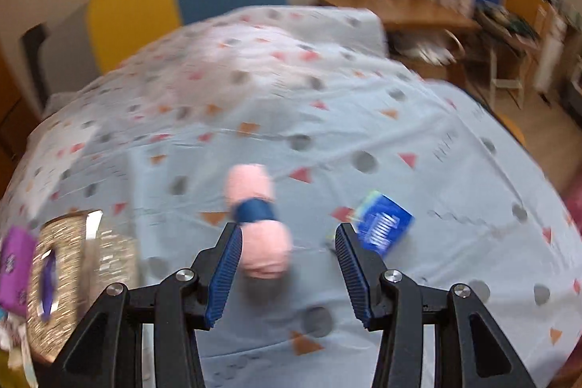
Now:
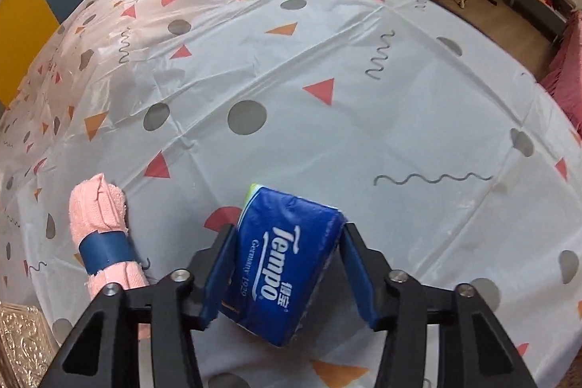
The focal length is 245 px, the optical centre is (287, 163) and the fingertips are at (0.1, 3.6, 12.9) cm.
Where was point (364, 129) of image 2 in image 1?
[427, 185]
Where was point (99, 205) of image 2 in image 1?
[260, 182]
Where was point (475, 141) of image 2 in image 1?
[488, 204]
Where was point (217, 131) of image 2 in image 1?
[344, 165]
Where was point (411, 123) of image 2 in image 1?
[453, 187]
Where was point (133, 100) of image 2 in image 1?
[282, 125]
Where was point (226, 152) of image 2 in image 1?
[350, 179]
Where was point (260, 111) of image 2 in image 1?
[372, 161]
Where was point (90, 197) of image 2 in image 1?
[253, 175]
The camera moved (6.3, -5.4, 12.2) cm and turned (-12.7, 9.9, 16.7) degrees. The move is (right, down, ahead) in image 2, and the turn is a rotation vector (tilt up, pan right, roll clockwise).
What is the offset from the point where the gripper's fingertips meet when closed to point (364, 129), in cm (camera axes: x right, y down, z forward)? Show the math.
In image 1: (427, 185)
Lens distortion: large, but it has little effect on this depth
With the camera's turn undone = (427, 185) rotated by (12.7, -9.9, -16.7) degrees = (371, 98)
Disparity in y = 98 − 129 = -31 px
Pixels from centre = 98 − 163 = -65 px
Depth = (focal length × move down − pixels from centre × move ahead) ÷ disparity = (245 × (-5.4) − (-65) × 12.2) ÷ (-31) = (-1323 − (-793)) ÷ (-31) = -530 ÷ (-31) = 17.1 cm
Right of the camera ≈ 5.5 cm
Down from the camera ≈ -2.4 cm
From the fingertips = (right, down, depth) − fingertips = (5.5, -2.4, 17.1) − (0.1, 3.6, 12.9) = (5.4, -6.0, 4.2) cm
Between the fingers? no
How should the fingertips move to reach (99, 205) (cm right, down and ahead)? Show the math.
In image 1: (260, 182)
Lens distortion: too large to triangulate
Depth ≈ 13.7 cm
Right of the camera ≈ -13.7 cm
Down from the camera ≈ 3.1 cm
From the fingertips = (right, down, depth) − fingertips = (-13.7, 3.1, 13.7) − (0.1, 3.6, 12.9) = (-13.8, -0.5, 0.8) cm
Between the fingers? no
